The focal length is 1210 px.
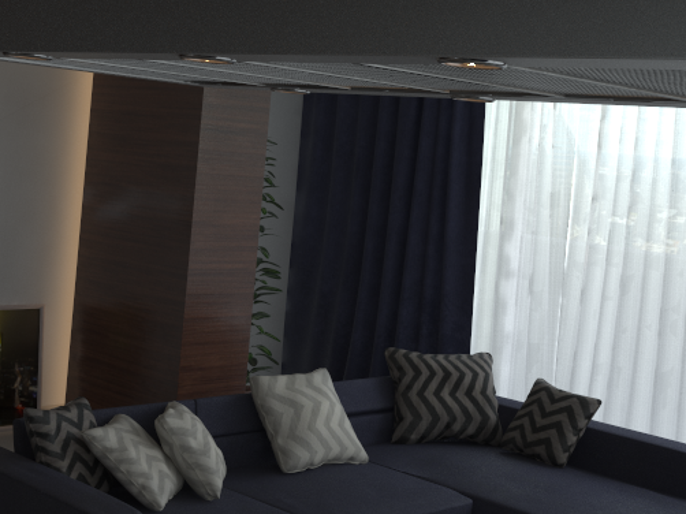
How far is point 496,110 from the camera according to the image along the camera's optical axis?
703 centimetres

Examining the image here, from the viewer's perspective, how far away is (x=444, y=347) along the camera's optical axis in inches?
285

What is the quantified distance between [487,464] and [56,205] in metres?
3.02

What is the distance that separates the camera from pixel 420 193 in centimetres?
736

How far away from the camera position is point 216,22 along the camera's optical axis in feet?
3.49

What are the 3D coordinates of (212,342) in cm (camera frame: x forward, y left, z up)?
(653, 69, -45)

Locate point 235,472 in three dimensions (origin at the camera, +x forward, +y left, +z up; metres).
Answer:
(5.34, 0.46, -0.92)

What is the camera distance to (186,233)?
20.9 ft

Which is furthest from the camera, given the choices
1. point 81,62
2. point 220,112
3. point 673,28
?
point 220,112

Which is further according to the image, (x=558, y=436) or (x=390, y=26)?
(x=558, y=436)

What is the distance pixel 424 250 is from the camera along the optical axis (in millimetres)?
7378

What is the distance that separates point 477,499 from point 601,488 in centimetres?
60

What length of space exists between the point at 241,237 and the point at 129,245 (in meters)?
0.65

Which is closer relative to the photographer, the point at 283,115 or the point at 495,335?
the point at 495,335

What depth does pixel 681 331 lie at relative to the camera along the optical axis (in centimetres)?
622

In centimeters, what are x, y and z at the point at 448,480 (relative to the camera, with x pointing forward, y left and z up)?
(542, -47, -99)

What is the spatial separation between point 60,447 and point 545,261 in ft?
10.5

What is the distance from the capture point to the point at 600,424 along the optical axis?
5.86 metres

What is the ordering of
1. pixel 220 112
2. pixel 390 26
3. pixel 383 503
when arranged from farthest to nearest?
pixel 220 112, pixel 383 503, pixel 390 26

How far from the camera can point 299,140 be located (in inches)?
322

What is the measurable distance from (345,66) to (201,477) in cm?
389

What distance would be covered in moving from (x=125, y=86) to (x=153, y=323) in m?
1.33

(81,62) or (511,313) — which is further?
(511,313)
